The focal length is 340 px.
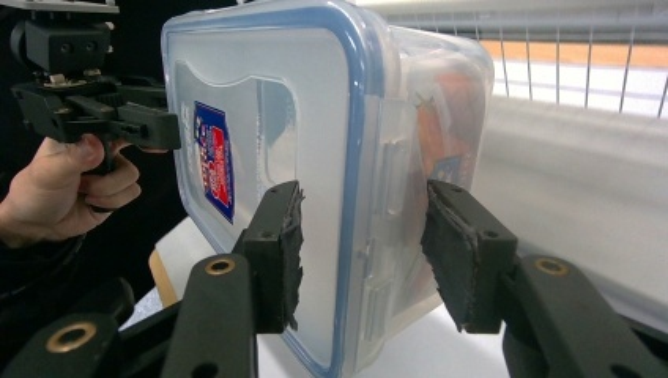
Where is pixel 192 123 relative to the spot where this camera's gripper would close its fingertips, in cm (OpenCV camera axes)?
(-10.1, -4.9, 11.1)

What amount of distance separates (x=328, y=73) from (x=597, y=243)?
0.807ft

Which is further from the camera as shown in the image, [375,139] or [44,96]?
[44,96]

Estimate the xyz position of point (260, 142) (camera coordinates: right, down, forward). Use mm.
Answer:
(-34, -21, 159)

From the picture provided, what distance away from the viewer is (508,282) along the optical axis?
7.0 cm

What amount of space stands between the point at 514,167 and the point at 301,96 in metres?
0.269

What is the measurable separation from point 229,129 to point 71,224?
217mm

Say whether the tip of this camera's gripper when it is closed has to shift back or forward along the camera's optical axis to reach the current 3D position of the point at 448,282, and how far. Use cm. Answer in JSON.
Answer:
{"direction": "back", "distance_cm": 2.7}

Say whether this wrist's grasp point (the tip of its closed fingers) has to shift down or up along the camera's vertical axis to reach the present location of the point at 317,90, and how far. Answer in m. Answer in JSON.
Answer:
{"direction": "up", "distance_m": 0.034}

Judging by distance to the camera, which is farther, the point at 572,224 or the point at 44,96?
the point at 572,224

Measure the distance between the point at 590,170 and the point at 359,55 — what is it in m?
0.281

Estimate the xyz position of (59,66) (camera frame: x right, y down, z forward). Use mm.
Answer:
(-194, -86, 240)

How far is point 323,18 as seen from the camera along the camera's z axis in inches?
3.46

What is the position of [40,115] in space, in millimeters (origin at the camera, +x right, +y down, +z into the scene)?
(-190, -47, 220)

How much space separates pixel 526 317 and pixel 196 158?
21.9 centimetres

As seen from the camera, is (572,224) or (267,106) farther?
(572,224)

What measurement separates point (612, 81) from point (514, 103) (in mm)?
89

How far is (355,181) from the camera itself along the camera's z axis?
8.8 centimetres

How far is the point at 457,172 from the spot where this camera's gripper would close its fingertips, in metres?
0.042

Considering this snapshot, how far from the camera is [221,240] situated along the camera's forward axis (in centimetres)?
22.9

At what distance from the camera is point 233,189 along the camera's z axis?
19.5 centimetres

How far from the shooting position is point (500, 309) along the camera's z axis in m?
0.073

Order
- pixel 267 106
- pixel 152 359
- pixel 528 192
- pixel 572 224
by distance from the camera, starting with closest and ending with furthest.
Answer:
pixel 152 359, pixel 267 106, pixel 572 224, pixel 528 192

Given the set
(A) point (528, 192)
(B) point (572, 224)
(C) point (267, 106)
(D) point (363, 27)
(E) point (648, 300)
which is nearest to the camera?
(D) point (363, 27)

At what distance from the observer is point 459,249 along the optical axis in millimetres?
79

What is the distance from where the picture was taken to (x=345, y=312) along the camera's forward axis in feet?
0.323

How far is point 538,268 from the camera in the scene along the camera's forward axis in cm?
6.6
